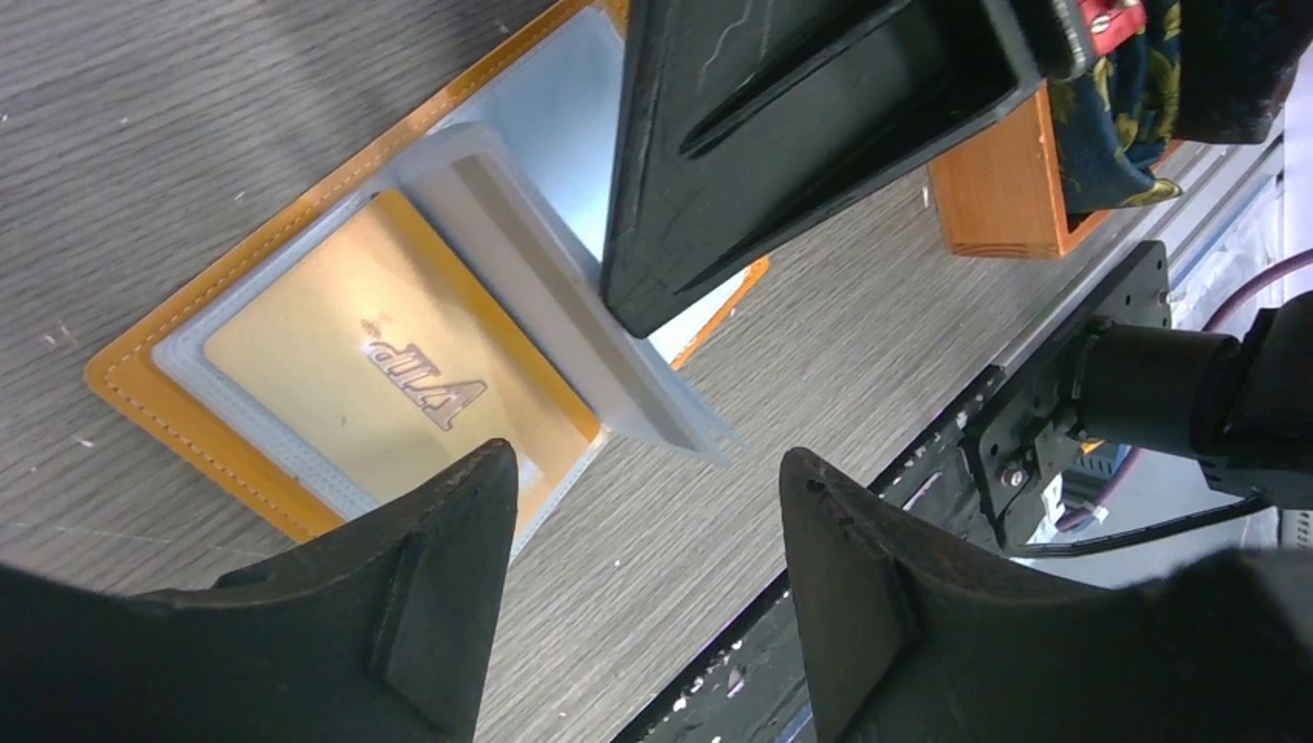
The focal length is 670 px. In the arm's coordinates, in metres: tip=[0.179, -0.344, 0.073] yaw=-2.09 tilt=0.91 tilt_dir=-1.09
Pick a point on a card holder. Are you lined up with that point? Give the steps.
Card holder: pixel (129, 378)
Spot straight below the gripper: (559, 423)
Gap right in the image ~ -0.093 m
Gap up in the image ~ 0.019 m
Image right, in the arm's axes = (cos(yaw), sin(yaw)) = (cos(-2.09), sin(-2.09)) = (-0.496, -0.868)
Image up, in the arm's axes = (-sin(yaw), cos(yaw)) = (0.868, -0.496)
Move = gap right * image right + gap up * image up = -0.093 * (-0.496, -0.868) + 0.019 * (0.868, -0.496) = (0.063, 0.071) m
Target = tip + move = (0.179, -0.344) + (0.063, 0.071) = (0.242, -0.273) m
Distance to move = sqrt(0.063**2 + 0.071**2) = 0.095 m
Lined up (within 0.02 m)? 0.095 >= 0.02, so no
